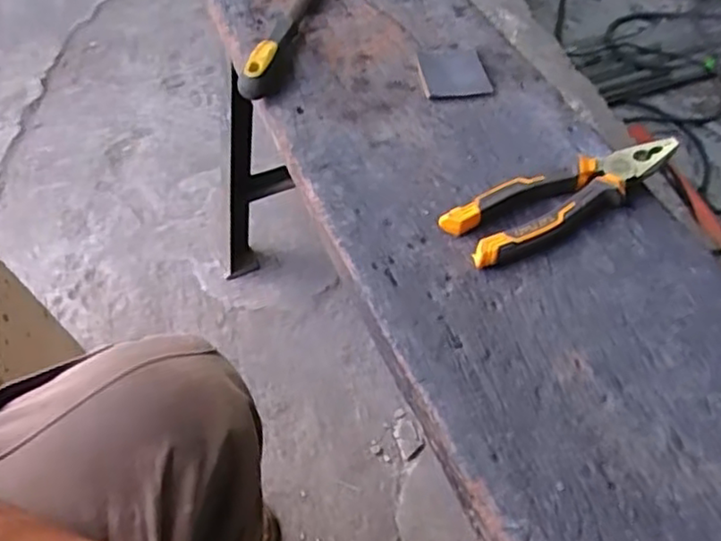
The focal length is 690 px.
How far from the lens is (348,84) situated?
61.6 centimetres

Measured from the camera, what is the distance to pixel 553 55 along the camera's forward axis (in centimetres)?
113.4

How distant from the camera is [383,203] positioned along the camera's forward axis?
0.529 m

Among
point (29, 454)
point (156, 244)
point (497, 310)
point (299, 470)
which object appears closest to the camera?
point (29, 454)

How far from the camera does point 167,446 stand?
352 millimetres

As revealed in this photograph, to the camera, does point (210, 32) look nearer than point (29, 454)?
No

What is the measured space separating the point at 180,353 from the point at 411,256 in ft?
0.607

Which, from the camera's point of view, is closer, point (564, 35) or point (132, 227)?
point (132, 227)

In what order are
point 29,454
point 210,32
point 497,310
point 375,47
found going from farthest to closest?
point 210,32 > point 375,47 > point 497,310 > point 29,454

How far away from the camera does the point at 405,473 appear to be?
0.825 m

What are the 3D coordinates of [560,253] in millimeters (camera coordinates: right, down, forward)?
(146, -12, 502)

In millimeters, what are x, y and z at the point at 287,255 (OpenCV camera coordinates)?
(-108, -22, 1018)

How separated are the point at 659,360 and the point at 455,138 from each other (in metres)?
0.247

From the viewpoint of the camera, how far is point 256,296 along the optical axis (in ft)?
3.188

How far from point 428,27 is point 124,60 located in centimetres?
84.7

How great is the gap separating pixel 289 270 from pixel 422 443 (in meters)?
0.315

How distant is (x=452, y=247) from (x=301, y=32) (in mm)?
291

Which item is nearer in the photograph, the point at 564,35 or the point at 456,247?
the point at 456,247

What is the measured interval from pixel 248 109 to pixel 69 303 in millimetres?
418

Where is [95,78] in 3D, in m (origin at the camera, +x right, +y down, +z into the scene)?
(-0.500, -0.362, 1.290)

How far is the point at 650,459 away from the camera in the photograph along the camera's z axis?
1.344 feet

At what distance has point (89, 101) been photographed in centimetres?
125.7

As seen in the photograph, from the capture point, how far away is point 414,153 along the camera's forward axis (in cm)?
56.7
